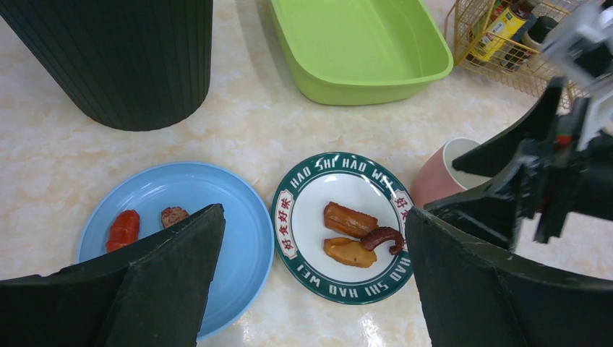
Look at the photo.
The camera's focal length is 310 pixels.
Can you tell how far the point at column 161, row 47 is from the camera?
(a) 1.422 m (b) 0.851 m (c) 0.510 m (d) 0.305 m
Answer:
(d)
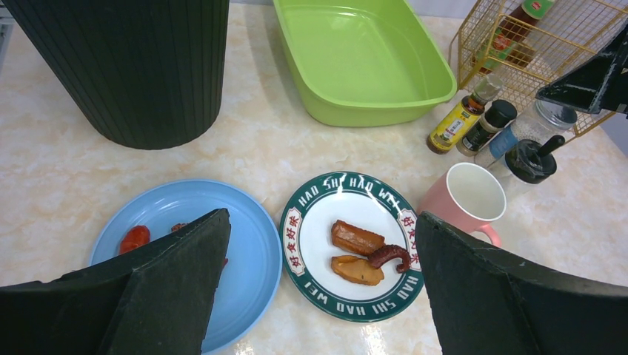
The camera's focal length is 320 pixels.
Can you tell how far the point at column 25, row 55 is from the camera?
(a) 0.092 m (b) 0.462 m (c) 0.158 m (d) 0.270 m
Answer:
(b)
